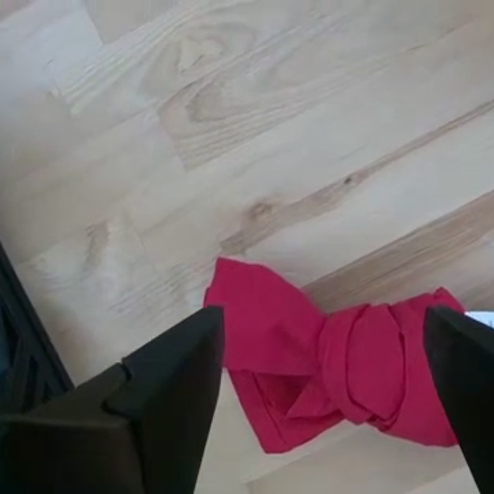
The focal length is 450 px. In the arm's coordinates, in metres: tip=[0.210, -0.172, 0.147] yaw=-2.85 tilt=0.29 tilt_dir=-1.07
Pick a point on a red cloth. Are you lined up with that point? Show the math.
Red cloth: pixel (367, 364)
Going straight down, the gripper lands at: (322, 265)
Gap right in the image ~ 0.023 m
Gap up in the image ~ -0.045 m
Image right, in the arm's axes = (cos(yaw), sin(yaw)) = (cos(-2.85), sin(-2.85)) = (-0.958, -0.287)
Image up, in the arm's axes = (-sin(yaw), cos(yaw)) = (0.287, -0.958)
Move = gap right * image right + gap up * image up = 0.023 * (-0.958, -0.287) + (-0.045) * (0.287, -0.958) = (-0.035, 0.037) m
Goal = tip + move = (0.210, -0.172) + (-0.035, 0.037) = (0.175, -0.135) m
Distance to move = sqrt((-0.035)**2 + 0.037**2) = 0.051 m
Lined up (within 0.02 m)? 0.051 >= 0.02, so no
